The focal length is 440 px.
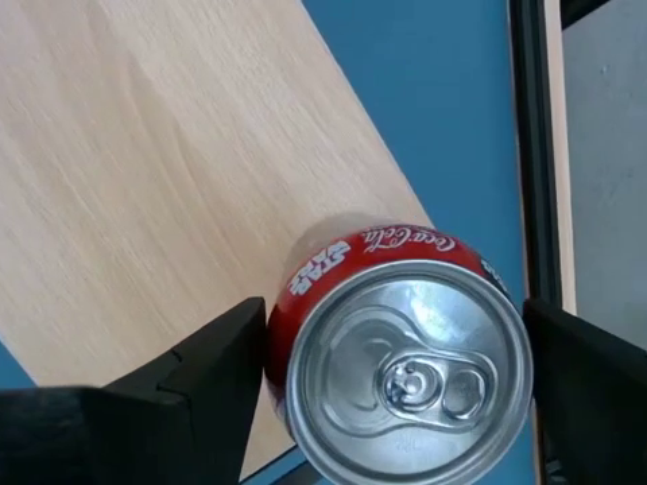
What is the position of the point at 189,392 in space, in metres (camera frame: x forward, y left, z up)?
(0.064, 0.019, -0.022)

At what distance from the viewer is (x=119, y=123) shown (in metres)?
0.201

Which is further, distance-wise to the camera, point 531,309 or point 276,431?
point 276,431

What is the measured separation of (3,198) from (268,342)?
6.60 inches

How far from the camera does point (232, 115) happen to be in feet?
0.672

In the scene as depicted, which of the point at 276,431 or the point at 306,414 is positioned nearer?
the point at 306,414

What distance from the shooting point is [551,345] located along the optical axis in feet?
0.278

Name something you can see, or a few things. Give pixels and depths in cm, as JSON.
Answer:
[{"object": "upright red can", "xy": [395, 342], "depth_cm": 8.8}]

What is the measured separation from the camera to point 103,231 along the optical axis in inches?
8.11

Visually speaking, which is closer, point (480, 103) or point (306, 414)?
point (306, 414)

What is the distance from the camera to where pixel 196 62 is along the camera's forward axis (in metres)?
0.200

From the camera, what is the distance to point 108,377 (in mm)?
213

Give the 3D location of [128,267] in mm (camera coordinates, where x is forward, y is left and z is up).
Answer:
(209, 90, -12)

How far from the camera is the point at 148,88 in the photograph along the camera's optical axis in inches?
7.90

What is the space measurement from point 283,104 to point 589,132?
122.3 centimetres

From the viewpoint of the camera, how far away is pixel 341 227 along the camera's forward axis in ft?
0.695

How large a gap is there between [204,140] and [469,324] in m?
0.159

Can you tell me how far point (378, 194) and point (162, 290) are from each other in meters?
0.112
